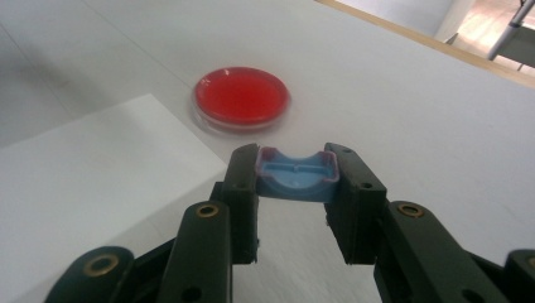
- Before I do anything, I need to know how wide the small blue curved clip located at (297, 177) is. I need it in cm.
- 1.2 centimeters
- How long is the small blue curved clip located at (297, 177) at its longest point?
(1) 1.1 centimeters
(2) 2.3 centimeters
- (2)
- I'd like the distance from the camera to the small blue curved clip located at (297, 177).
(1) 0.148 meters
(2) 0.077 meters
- (2)
